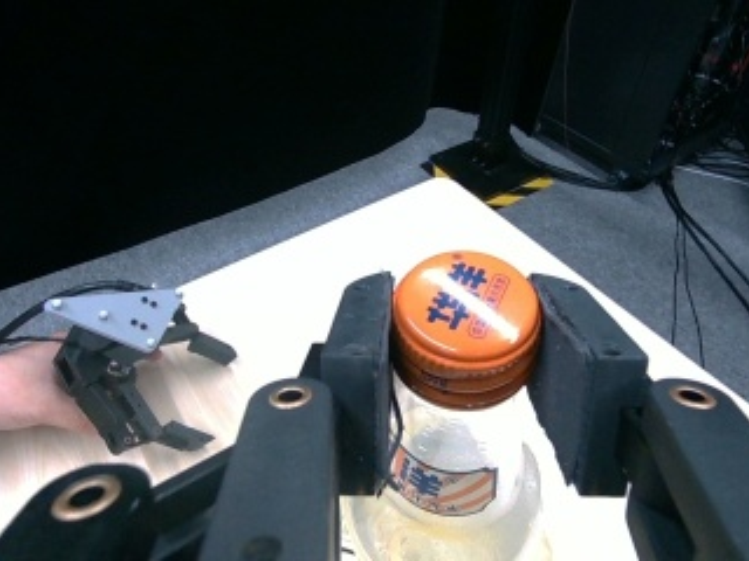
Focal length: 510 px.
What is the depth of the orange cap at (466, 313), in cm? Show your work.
Actual size: about 2.9 cm
Edges: (466, 251), (466, 407)
Size in the image = 407 - 251 = 156 px
Depth = focal length * actual size / size in the image = 510 * 2.9 / 156 = 9.5 cm
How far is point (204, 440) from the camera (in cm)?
40.6
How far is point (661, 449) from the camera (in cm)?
6.4
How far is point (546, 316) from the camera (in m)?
0.089
